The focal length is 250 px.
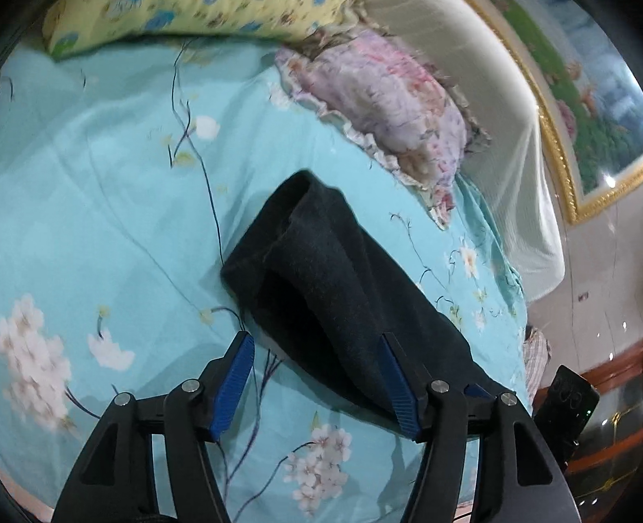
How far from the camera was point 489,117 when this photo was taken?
16.45 inches

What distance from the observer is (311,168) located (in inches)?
10.32

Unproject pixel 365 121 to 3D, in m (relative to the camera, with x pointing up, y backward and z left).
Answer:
(0.232, -0.367, -0.073)

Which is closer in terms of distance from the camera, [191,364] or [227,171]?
[191,364]

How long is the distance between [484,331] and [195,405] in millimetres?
594

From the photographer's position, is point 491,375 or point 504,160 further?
point 504,160

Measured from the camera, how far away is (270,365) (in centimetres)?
15.1

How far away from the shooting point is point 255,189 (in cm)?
19.8

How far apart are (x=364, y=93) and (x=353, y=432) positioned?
0.442 meters

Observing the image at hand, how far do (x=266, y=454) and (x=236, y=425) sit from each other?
0.030m

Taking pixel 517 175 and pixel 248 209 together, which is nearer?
pixel 248 209

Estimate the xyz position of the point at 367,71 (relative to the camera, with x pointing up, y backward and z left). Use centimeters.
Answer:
(31.3, -32.2, -7.8)

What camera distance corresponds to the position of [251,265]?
0.476ft

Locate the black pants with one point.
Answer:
(321, 263)

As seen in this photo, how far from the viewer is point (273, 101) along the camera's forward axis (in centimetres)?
25.6

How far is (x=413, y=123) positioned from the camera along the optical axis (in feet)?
1.228

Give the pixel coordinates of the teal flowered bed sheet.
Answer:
[97, 202]

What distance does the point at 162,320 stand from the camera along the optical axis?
11.6cm

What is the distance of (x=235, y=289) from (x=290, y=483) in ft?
0.459
